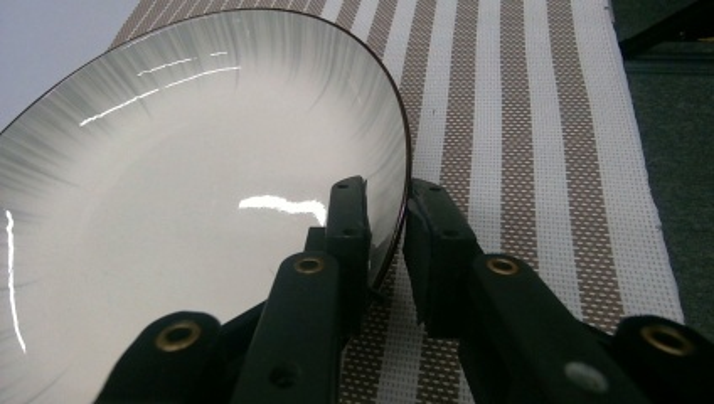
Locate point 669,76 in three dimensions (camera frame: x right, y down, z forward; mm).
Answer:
(892, -357, 1036)

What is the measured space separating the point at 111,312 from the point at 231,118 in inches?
3.62

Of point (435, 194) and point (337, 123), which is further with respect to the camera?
point (337, 123)

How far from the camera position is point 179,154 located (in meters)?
0.166

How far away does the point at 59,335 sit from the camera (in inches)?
4.73

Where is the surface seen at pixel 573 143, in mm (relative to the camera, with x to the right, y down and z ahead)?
(82, -22, 138)

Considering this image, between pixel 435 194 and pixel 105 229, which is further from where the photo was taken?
pixel 105 229

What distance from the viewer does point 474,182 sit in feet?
0.446

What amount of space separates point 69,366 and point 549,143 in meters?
0.179

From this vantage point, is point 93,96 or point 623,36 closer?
point 93,96

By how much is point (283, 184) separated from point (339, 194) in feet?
0.189

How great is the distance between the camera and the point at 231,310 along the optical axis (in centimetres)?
11.1

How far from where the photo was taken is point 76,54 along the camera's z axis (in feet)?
0.816

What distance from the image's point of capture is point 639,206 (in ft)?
0.399

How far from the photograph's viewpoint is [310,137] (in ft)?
0.493

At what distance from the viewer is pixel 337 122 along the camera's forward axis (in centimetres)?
14.5

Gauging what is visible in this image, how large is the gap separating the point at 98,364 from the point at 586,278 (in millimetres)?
150

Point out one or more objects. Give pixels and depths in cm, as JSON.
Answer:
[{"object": "striped woven placemat", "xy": [539, 152], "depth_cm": 13.8}]
